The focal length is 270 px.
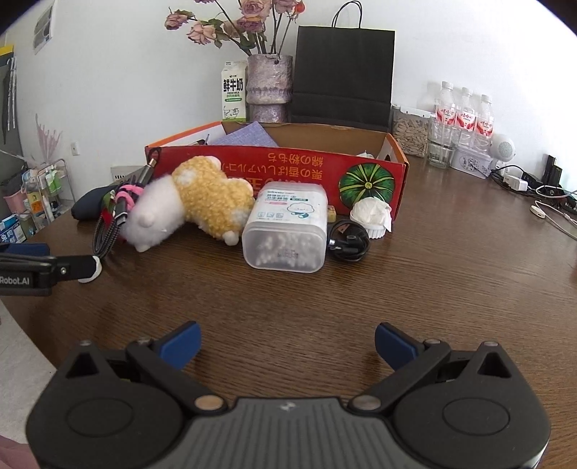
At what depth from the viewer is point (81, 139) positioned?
1065 millimetres

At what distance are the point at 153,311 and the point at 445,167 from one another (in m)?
0.657

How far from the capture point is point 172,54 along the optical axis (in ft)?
2.318

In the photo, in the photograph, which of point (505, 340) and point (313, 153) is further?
point (313, 153)

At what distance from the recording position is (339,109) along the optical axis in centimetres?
60.0

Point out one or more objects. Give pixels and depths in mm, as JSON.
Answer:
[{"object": "purple cloth", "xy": [245, 136], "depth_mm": 452}]

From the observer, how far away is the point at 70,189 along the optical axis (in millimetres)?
1301

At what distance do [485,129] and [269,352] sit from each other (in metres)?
0.783

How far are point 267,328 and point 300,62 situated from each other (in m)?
0.679

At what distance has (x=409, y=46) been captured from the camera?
510mm

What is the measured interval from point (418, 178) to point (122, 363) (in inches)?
20.31

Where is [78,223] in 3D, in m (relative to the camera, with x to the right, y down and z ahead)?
(-0.296, -0.052, 0.290)

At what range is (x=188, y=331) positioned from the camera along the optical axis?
0.113 m

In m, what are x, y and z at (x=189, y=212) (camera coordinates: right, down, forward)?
(-0.092, -0.045, 0.235)

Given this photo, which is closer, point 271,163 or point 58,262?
point 58,262

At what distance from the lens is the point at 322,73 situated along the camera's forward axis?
56.0cm

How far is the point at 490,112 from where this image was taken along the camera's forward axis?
1.640ft

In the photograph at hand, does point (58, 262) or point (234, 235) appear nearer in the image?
point (58, 262)
